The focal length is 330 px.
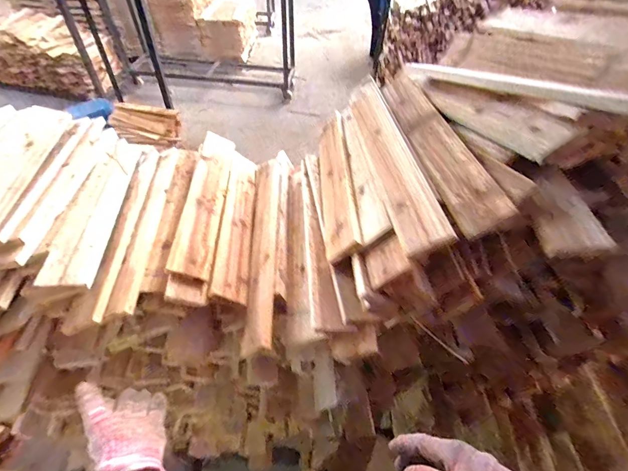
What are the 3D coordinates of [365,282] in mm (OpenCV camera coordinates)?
(94, 84, 602)

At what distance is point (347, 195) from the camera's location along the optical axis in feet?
2.35

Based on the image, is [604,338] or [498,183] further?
[604,338]

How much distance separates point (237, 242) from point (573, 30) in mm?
792

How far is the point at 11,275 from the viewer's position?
65.2 cm

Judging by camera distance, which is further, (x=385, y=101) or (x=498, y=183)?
(x=385, y=101)

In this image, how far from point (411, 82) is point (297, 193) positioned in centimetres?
40.4

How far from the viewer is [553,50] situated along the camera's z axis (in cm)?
62.0

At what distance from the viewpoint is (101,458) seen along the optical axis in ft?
1.32

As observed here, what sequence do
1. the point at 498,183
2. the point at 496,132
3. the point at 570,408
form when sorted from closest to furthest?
the point at 498,183, the point at 496,132, the point at 570,408

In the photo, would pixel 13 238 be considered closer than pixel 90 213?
Yes

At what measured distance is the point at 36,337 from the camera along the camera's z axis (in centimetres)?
73.8

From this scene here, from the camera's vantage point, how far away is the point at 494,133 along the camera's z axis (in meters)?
0.61

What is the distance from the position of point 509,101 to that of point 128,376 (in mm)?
1075

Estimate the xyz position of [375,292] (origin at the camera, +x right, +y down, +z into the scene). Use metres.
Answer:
(0.109, 0.101, 0.587)

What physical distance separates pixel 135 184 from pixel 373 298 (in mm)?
653

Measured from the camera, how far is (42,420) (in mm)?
1104

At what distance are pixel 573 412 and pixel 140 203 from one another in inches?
41.24

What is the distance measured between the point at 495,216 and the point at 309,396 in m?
0.76

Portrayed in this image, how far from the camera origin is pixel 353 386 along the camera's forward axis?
3.132 ft

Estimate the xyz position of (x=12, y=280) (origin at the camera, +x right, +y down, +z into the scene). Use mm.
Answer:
(-584, 87, 649)

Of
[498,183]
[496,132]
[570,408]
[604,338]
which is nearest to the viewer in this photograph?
[498,183]

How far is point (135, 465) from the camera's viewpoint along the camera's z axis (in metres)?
0.41
